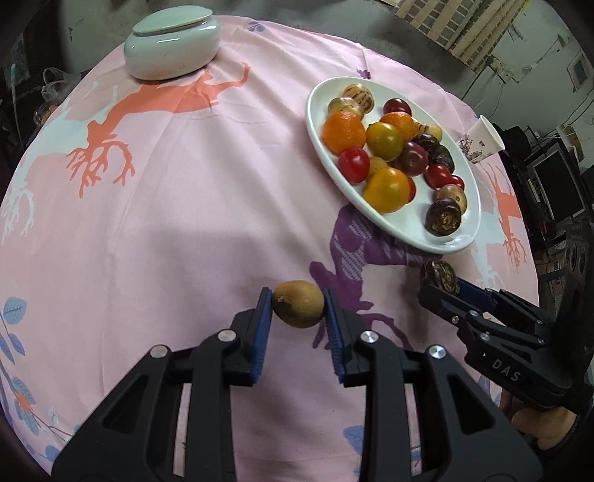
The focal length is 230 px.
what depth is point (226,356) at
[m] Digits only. 0.071
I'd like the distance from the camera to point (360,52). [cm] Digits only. 34.7
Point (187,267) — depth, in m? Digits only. 0.150
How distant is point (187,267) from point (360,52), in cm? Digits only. 49.8
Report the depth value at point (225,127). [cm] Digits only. 19.9
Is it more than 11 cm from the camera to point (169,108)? Yes.
